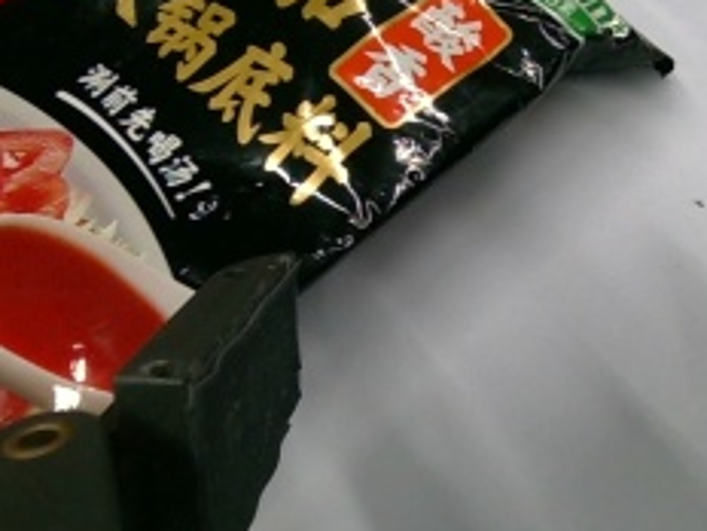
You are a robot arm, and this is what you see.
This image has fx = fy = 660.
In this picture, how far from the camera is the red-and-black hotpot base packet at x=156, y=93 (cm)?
12.9

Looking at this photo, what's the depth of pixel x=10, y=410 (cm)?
10.0

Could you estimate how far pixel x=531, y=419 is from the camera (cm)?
11.8

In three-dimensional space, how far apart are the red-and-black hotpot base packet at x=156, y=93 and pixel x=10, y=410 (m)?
0.061

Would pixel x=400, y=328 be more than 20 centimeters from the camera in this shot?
no

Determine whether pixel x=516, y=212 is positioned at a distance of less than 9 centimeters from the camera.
no

